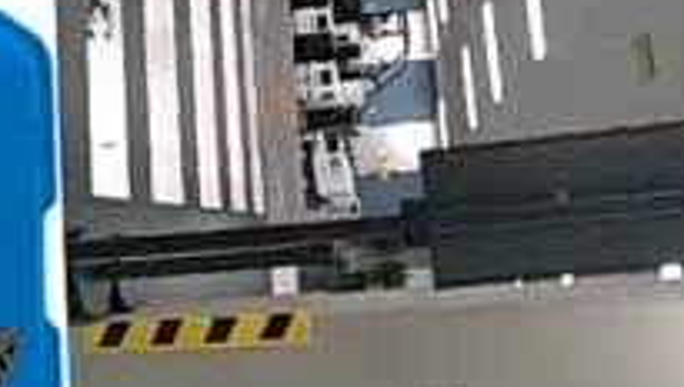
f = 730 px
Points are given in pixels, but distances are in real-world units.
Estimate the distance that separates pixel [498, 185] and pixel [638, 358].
1.01 m
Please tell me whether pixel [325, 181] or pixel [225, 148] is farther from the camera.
Pixel [325, 181]
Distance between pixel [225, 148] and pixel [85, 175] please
2.43 m
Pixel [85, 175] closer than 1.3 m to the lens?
No
